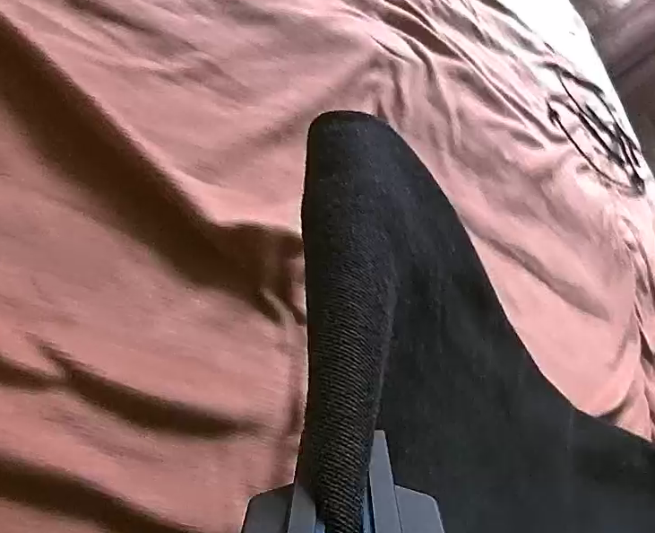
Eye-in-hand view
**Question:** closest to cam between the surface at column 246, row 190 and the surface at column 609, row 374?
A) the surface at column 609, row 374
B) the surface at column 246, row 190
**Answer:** B)

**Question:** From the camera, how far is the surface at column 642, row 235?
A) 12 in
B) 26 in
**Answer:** B)

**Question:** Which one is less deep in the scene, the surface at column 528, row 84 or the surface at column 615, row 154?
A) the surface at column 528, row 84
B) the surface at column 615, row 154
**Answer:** A)

